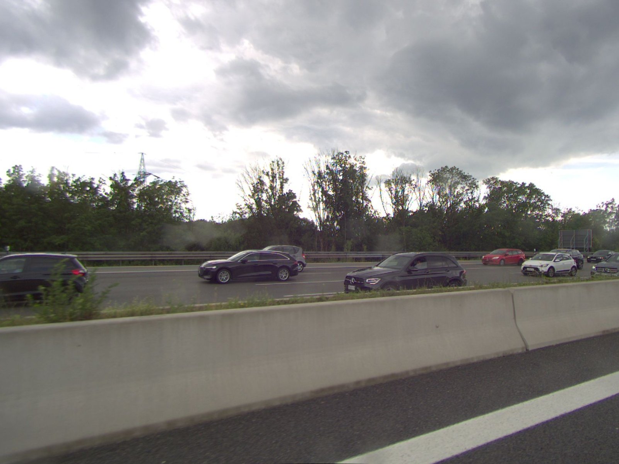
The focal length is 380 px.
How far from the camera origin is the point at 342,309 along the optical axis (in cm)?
394

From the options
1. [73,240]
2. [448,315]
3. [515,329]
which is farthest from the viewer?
[73,240]

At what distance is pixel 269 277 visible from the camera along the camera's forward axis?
18.6 metres

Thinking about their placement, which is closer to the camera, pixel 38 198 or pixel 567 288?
pixel 567 288

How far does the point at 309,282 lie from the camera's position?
16.9 m

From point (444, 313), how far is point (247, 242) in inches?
2565

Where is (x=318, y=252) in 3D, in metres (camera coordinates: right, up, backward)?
(0.77, -1.68, -32.89)

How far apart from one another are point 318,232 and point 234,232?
16130 mm

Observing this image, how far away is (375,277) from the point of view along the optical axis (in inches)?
476

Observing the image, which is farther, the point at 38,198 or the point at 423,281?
the point at 38,198

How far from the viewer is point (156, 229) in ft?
222

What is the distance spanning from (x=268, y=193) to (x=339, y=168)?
1681 cm

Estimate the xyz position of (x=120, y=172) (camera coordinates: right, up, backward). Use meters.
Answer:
(-27.80, 8.47, -57.52)

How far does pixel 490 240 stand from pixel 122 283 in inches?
2955

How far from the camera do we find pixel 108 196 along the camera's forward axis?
183ft

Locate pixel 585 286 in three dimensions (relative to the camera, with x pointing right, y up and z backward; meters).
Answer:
(4.65, -0.88, -6.23)

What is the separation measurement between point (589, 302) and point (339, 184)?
70348 mm

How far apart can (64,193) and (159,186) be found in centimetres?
1521

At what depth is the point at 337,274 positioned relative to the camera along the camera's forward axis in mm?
20221

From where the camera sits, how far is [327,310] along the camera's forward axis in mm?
3843

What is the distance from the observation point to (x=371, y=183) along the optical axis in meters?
79.0

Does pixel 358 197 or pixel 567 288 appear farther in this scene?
pixel 358 197

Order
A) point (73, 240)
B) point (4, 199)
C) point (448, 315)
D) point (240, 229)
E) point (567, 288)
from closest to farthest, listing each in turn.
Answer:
point (448, 315)
point (567, 288)
point (4, 199)
point (73, 240)
point (240, 229)
